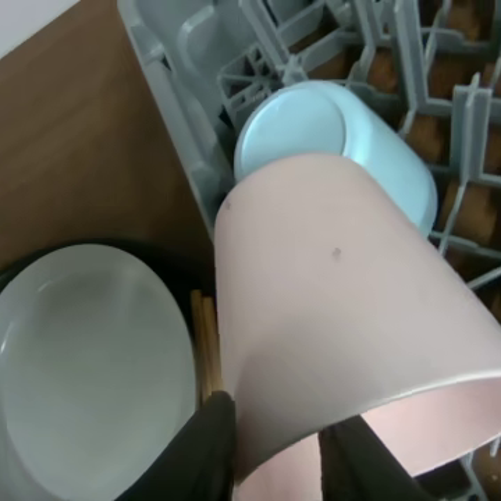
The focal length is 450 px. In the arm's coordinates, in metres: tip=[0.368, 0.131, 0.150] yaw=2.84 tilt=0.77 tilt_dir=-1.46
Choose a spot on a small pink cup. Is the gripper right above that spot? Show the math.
Small pink cup: pixel (348, 306)
Going straight down, the gripper lands at: (273, 414)
Offset right in the picture ≈ 0.017 m
Offset up in the picture ≈ 0.022 m
Picture right, in the arm's axes = (cos(yaw), sin(yaw)) = (cos(2.84), sin(2.84)) = (-0.955, 0.297)
Picture up, in the arm's axes = (-sin(yaw), cos(yaw)) = (-0.297, -0.955)
Move = offset right × picture right + offset up × picture up = 0.017 × (-0.955, 0.297) + 0.022 × (-0.297, -0.955) = (-0.023, -0.016) m
New position = tip + move = (0.368, 0.131) + (-0.023, -0.016) = (0.345, 0.115) m
Distance to move = √((-0.023)² + (-0.016)²) = 0.028 m
Lined up (within 0.02 m)? 0.028 ≥ 0.02, so no
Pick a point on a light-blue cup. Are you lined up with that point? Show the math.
Light-blue cup: pixel (319, 139)
Going straight down, the gripper lands at: (273, 414)
Offset right in the picture ≈ -0.004 m
Offset up in the picture ≈ 0.093 m
Picture right, in the arm's axes = (cos(yaw), sin(yaw)) = (cos(2.84), sin(2.84)) = (-0.955, 0.297)
Picture up, in the arm's axes = (-sin(yaw), cos(yaw)) = (-0.297, -0.955)
Move = offset right × picture right + offset up × picture up = -0.004 × (-0.955, 0.297) + 0.093 × (-0.297, -0.955) = (-0.024, -0.090) m
New position = tip + move = (0.368, 0.131) + (-0.024, -0.090) = (0.344, 0.041) m
Distance to move = √((-0.024)² + (-0.090)²) = 0.093 m
Lined up (within 0.02 m)? 0.093 ≥ 0.02, so no
